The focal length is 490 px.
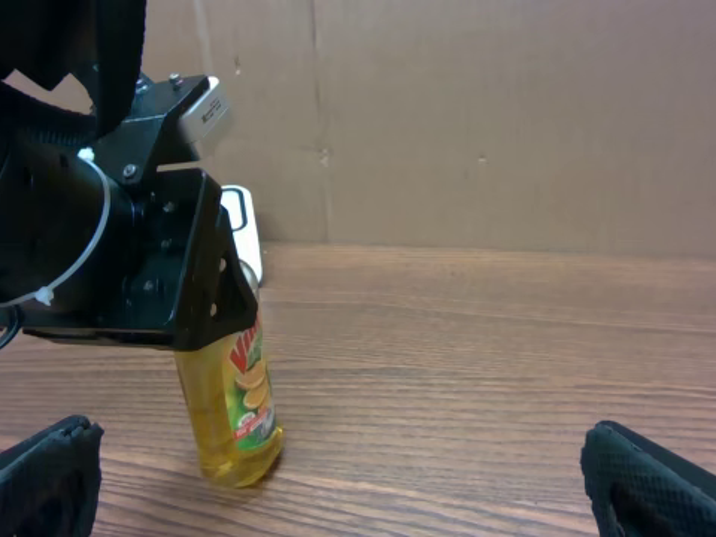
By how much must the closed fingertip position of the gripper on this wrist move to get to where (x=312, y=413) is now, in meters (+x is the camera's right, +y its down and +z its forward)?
(-0.033, 0.075, 0.268)

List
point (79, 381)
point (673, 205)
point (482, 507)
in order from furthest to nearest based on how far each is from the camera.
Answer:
1. point (673, 205)
2. point (79, 381)
3. point (482, 507)

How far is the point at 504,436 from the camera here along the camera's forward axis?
1.104 ft

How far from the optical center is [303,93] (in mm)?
578

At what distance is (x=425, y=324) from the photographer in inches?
18.40

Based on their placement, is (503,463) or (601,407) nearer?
(503,463)

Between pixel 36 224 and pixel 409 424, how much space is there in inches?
10.88

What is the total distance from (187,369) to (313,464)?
0.116 meters

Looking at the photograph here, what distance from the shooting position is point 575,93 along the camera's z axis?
52.2 centimetres

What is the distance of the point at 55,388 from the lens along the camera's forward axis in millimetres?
399

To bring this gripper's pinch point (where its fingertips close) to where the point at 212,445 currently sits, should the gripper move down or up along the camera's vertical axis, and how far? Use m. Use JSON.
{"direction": "down", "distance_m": 0.069}

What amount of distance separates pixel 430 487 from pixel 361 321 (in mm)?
200

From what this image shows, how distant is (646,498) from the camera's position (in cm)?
7.6

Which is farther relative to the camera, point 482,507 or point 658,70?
point 658,70

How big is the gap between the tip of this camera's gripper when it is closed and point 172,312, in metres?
0.102

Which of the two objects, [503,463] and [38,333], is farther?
[503,463]

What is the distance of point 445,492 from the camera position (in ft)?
0.975

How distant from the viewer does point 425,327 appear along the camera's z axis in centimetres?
46.2

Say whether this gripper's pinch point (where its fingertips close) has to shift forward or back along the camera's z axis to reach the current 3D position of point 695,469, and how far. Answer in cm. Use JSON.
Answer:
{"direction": "back", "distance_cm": 2.2}

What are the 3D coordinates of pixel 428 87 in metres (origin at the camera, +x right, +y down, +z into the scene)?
(0.080, -0.206, 0.548)

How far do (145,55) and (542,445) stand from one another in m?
0.610

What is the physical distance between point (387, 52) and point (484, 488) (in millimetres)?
451

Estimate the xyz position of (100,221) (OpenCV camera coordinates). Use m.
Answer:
(-0.088, -0.016, 0.164)

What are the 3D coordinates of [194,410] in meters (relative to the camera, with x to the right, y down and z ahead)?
(-0.093, 0.081, 0.273)

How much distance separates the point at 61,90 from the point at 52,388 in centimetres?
42.1

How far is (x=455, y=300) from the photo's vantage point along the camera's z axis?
1.662 feet

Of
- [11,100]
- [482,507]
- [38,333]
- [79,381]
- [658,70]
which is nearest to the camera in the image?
[11,100]
